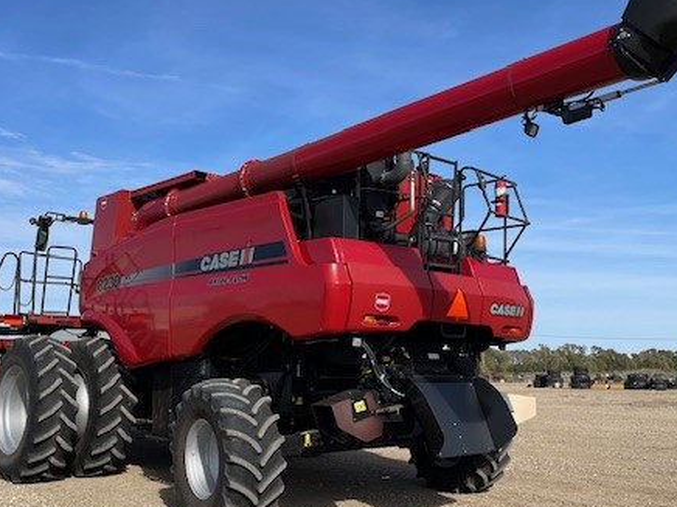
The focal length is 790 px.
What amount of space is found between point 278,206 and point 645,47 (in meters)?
3.20

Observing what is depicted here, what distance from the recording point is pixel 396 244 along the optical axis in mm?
7173

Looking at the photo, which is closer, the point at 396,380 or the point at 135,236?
the point at 396,380

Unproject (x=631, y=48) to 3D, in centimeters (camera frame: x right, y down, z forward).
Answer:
(167, -117, 450)

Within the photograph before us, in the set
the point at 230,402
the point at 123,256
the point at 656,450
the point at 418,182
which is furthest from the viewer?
the point at 656,450

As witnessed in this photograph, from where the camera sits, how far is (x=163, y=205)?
8.72m

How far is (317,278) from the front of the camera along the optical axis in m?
6.05

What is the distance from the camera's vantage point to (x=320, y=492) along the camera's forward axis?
25.7ft

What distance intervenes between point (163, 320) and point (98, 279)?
1928mm

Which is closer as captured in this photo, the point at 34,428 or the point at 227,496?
the point at 227,496

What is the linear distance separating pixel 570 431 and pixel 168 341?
10.4 metres

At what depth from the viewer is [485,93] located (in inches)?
210

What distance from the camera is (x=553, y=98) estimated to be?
16.5 ft

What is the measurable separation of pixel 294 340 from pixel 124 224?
3897mm

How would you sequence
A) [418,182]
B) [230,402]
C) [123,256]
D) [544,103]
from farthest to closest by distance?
[123,256]
[418,182]
[230,402]
[544,103]

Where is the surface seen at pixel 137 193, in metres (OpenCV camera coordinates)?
(-2.40, -0.72, 9.41)

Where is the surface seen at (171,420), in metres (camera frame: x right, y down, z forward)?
(-1.64, 1.65, 7.75)

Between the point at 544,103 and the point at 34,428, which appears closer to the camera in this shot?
the point at 544,103

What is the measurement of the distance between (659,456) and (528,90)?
8.50m

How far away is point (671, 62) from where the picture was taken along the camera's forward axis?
180 inches

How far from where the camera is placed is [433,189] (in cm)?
735

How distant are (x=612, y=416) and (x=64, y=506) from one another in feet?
56.3

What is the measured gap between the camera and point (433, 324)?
7231 millimetres
